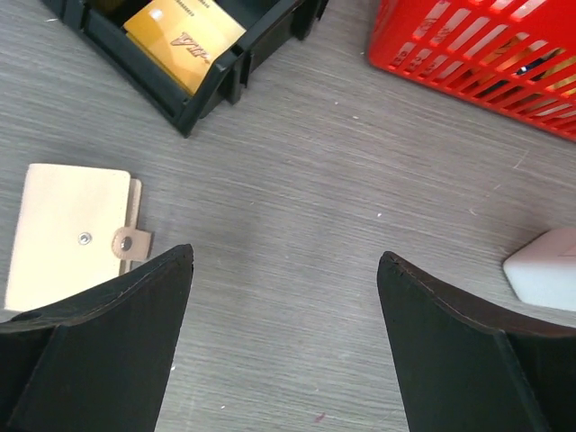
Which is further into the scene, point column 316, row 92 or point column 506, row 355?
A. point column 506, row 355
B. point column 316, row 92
B.
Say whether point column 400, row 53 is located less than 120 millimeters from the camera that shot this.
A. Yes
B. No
B.
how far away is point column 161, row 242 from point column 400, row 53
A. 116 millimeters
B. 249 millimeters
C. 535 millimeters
B.
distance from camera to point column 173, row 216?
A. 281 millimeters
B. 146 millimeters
A.
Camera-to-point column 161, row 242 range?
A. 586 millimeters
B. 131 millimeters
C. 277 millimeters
C.
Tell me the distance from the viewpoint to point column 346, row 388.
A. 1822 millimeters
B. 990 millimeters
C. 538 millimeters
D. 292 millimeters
D.
